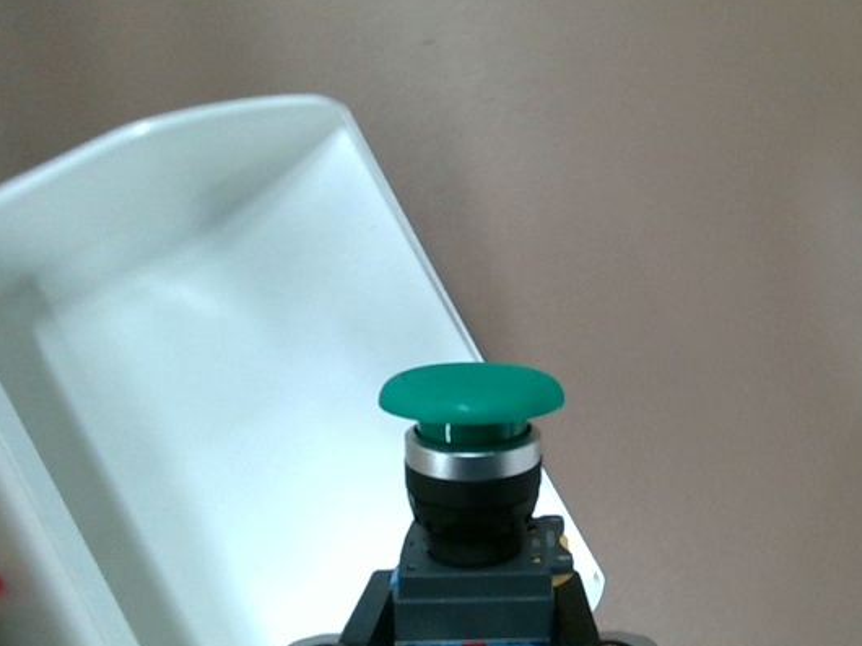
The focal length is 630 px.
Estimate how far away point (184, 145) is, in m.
0.263
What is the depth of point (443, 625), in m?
0.130
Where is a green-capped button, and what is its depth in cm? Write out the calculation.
Pixel: (483, 404)
Opposite edges: (379, 404), (561, 404)
Apparent span = 561 − 379 = 182 px
Real span ≈ 3.8 cm
Distance from the camera = focal length × real span / apparent span = 630 × 3.8 / 182 = 13.2 cm
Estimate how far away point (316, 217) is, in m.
0.296
